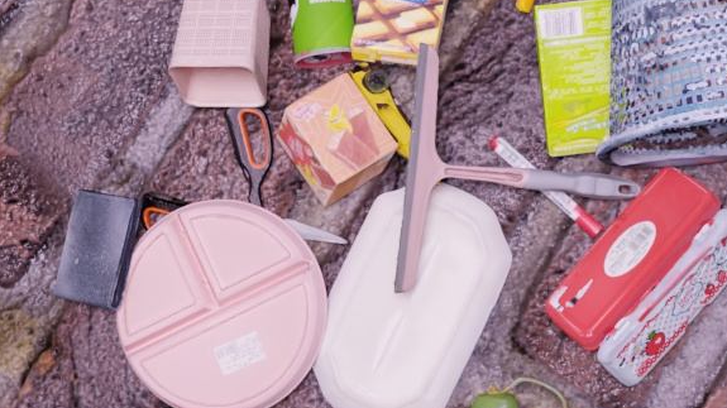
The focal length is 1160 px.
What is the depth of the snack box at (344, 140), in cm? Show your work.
Edges: (304, 95), (364, 183)
Physical span ≈ 11.0 cm
Apparent span = √((364 - 304)² + (183 - 95)²) = 107 px
Distance = focal length · physical span / apparent span = 1160 · 11.0 / 107 = 119.3 cm
